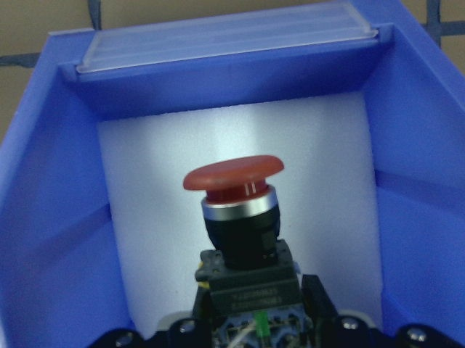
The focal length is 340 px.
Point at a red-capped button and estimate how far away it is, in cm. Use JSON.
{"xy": [233, 180], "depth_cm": 12.9}
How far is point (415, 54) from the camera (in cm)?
16.0
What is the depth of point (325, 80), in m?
0.201
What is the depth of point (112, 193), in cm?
21.9
